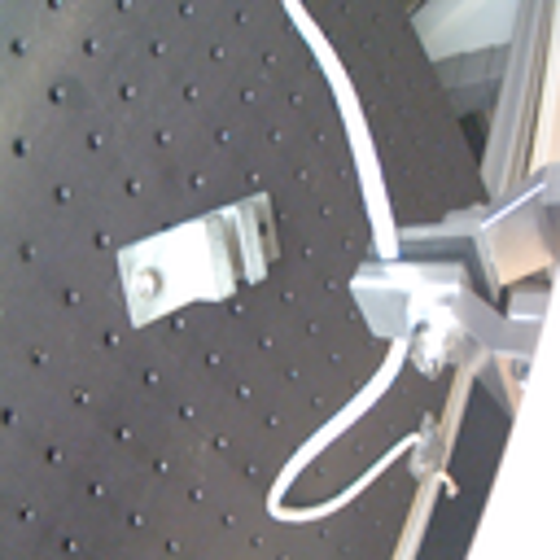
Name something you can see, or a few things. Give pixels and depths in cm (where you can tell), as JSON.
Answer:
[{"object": "bracket", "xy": [194, 255], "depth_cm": 21.9}, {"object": "cable", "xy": [352, 120]}]

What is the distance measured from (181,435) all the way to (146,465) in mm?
22

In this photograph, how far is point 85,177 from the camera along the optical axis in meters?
0.199

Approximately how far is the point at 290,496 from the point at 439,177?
0.755 feet

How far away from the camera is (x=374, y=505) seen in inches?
12.77

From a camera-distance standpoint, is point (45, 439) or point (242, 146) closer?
point (45, 439)

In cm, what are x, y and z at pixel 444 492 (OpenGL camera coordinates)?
(15.7, -14.9, -39.3)

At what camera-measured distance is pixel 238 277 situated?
0.246m

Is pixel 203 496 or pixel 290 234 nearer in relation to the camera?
pixel 203 496

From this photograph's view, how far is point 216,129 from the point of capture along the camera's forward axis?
240mm

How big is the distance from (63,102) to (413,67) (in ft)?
0.882

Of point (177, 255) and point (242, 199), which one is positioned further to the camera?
point (242, 199)

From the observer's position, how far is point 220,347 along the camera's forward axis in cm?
24.4

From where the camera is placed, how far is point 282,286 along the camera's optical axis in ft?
0.880

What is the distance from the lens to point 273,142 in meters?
0.265

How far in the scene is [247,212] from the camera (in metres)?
0.223

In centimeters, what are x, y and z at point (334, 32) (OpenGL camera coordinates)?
(4.0, 12.5, -29.3)

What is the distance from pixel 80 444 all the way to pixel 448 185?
32.3 cm
